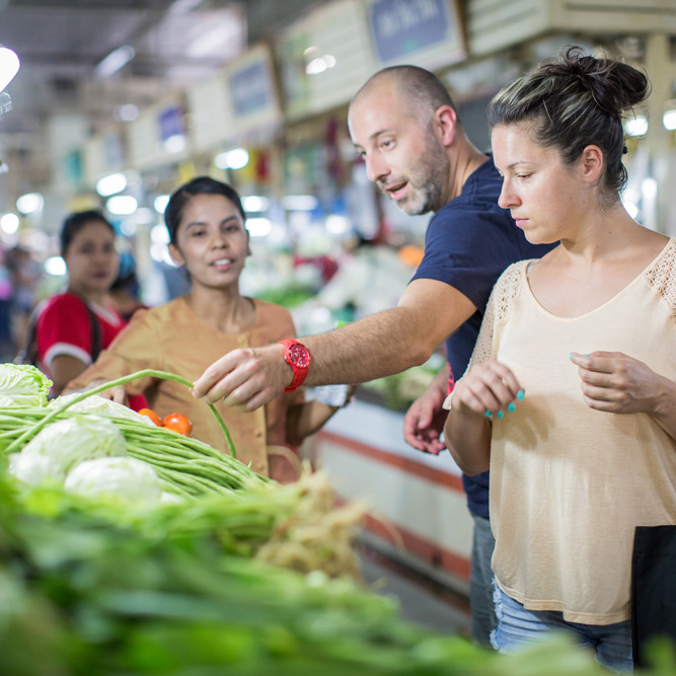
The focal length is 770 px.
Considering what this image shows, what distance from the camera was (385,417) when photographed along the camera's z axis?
476 centimetres

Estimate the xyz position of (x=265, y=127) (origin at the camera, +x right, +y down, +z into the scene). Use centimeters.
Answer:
(-73, -211, 765)

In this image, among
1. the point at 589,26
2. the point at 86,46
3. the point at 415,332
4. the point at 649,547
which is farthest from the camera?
the point at 86,46

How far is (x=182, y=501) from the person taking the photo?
119cm

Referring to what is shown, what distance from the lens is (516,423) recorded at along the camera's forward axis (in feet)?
5.76

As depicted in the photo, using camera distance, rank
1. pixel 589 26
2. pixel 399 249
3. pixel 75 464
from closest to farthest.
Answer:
pixel 75 464
pixel 589 26
pixel 399 249

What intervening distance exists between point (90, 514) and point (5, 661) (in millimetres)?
279

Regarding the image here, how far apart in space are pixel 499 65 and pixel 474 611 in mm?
3652

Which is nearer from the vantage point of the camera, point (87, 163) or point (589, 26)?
point (589, 26)

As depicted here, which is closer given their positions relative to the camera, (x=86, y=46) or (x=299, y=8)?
(x=299, y=8)

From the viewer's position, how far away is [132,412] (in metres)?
1.61

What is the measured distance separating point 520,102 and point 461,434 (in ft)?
2.57

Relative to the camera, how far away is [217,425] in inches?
92.4

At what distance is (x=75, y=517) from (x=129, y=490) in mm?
191

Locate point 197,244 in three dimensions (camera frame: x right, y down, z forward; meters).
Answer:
(-0.46, -0.31, 2.52)

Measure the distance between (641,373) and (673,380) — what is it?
16cm

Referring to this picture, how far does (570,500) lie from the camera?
1.66m

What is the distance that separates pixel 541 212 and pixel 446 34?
3.52 meters

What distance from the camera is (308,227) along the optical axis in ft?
42.3

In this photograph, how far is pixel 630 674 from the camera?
1620 mm

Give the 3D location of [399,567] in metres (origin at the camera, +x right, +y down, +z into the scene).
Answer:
(0.37, 1.37, 4.58)

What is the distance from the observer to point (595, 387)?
1.48 metres
